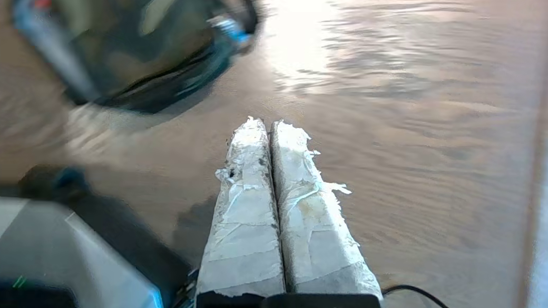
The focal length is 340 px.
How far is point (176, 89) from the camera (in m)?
0.48
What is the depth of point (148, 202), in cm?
62.6
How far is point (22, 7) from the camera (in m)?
0.45
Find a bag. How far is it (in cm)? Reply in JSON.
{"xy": [131, 29], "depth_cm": 43.0}
